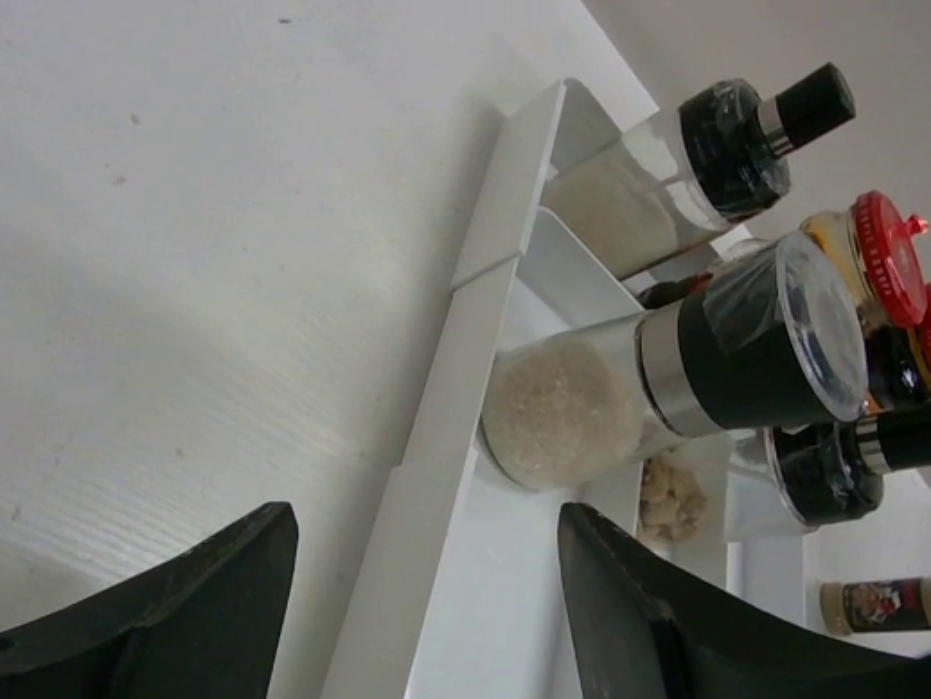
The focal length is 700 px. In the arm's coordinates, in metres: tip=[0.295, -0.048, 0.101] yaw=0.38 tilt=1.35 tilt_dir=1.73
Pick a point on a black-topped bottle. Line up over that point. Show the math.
Black-topped bottle: at (701, 166)
Spot straight below the gripper: (229, 577)
Error right in the picture: about 0.139 m
Error up in the picture: about 0.176 m
Picture right, in the arm's axes = (cos(yaw), sin(yaw)) = (cos(0.38), sin(0.38)) = (0.929, 0.371)
Picture up, in the arm's axes = (-sin(yaw), cos(yaw)) = (-0.371, 0.929)
Move = error right * picture right + error up * picture up = 0.139 * (0.929, 0.371) + 0.176 * (-0.371, 0.929) = (0.064, 0.215) m
Goal = tip + move = (0.295, -0.048) + (0.064, 0.215) = (0.359, 0.167) m
Length of the move = sqrt(0.064^2 + 0.215^2) = 0.224 m
Already lined up (within 0.02 m)? 0.224 >= 0.02, so no
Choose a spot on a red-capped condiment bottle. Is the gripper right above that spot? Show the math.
Red-capped condiment bottle: at (868, 241)
Spot straight below the gripper: (229, 577)
Error right in the picture: about 0.210 m
Error up in the picture: about 0.154 m
Picture right, in the arm's axes = (cos(yaw), sin(yaw)) = (cos(0.38), sin(0.38)) = (0.929, 0.371)
Picture up, in the arm's axes = (-sin(yaw), cos(yaw)) = (-0.371, 0.929)
Move = error right * picture right + error up * picture up = 0.210 * (0.929, 0.371) + 0.154 * (-0.371, 0.929) = (0.138, 0.221) m
Goal = tip + move = (0.295, -0.048) + (0.138, 0.221) = (0.433, 0.173) m
Length of the move = sqrt(0.138^2 + 0.221^2) = 0.261 m
Lined up (within 0.02 m)? 0.261 >= 0.02, so no
